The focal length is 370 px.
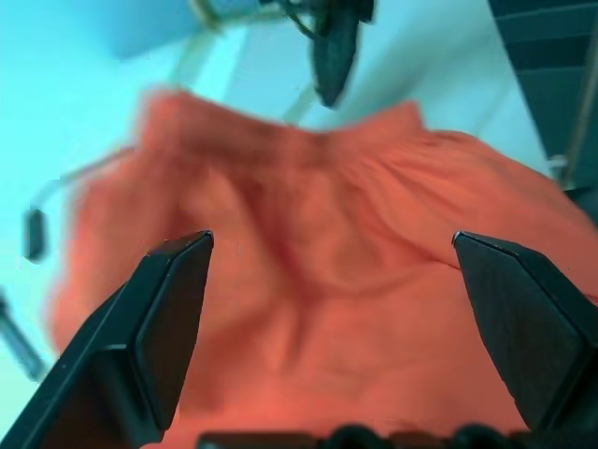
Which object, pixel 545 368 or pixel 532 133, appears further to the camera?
pixel 532 133

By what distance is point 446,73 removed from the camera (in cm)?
39.3

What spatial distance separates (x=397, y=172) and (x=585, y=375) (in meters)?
0.242

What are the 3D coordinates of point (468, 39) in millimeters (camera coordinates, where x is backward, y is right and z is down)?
(-409, 194, -207)

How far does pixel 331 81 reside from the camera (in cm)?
28.8

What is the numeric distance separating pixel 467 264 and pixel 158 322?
0.079 meters

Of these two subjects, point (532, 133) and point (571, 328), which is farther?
point (532, 133)

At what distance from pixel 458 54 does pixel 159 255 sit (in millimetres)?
430

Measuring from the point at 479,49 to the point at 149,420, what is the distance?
456 millimetres

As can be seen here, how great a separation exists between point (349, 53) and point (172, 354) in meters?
0.269

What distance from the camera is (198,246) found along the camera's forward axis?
0.090 metres

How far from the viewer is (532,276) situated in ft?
0.238

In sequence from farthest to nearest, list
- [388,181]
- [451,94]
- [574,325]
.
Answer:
[451,94] > [388,181] > [574,325]

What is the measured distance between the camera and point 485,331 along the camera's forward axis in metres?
0.091

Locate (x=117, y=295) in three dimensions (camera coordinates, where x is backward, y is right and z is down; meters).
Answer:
(-0.070, -0.034, 0.013)

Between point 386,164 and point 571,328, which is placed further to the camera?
point 386,164

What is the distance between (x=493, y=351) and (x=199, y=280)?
73mm

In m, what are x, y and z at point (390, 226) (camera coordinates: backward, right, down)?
(-0.270, 0.069, 0.002)

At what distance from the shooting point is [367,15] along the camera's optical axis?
28.3cm

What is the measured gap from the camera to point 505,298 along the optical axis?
3.20 inches

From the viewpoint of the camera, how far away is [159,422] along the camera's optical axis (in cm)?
7.0

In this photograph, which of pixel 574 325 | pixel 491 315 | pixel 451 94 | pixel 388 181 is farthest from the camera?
pixel 451 94

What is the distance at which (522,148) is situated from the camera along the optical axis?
29.9cm
